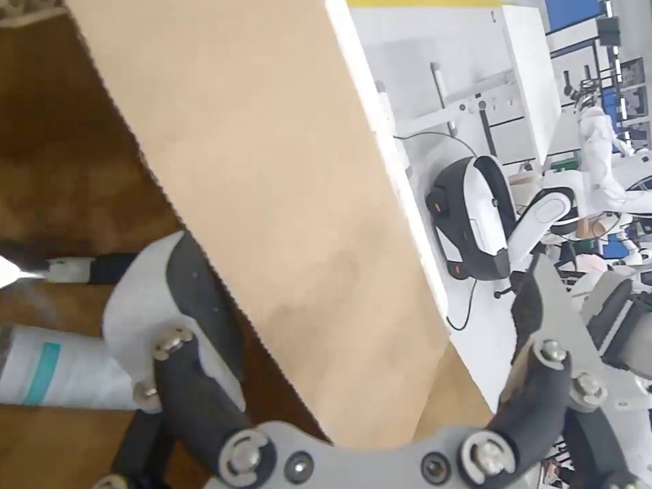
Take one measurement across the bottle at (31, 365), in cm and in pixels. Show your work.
Physical size ≈ 3.8 cm
Endpoints: (29, 405), (34, 328)
Size in the image = √((34 − 29)² + (405 − 328)²) = 77 px
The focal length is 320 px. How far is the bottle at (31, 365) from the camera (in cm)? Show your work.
Depth = focal length × physical size ÷ size in the image = 320 × 3.8 ÷ 77 = 15.8 cm
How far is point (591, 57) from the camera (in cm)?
217.1
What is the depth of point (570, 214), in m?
1.655
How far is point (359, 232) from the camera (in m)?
0.169
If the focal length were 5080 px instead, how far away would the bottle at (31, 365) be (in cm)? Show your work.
Depth = focal length × physical size ÷ size in the image = 5080 × 3.8 ÷ 77 = 250.7 cm
